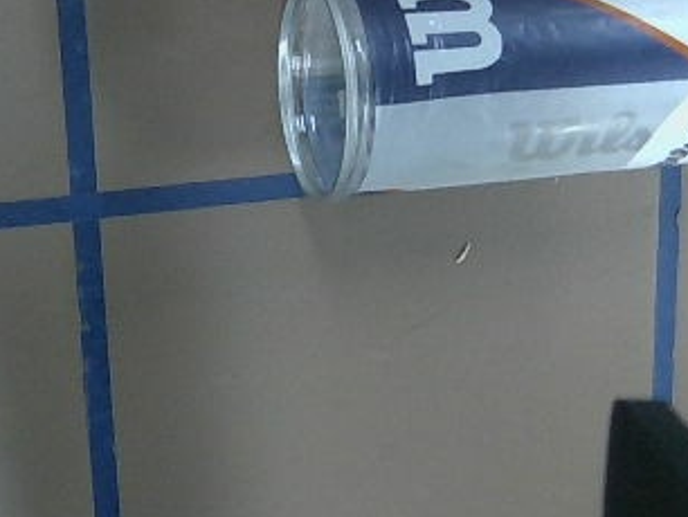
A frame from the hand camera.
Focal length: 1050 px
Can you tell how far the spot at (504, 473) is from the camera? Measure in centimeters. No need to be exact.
46 centimeters.

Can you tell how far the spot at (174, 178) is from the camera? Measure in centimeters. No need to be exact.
38 centimeters.

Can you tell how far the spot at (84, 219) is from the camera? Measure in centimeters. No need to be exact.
37 centimeters.

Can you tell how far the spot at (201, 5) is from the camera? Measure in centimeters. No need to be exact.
37 centimeters.

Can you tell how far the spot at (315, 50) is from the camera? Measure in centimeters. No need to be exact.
37 centimeters.

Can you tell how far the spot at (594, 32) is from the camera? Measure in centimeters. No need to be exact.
34 centimeters.

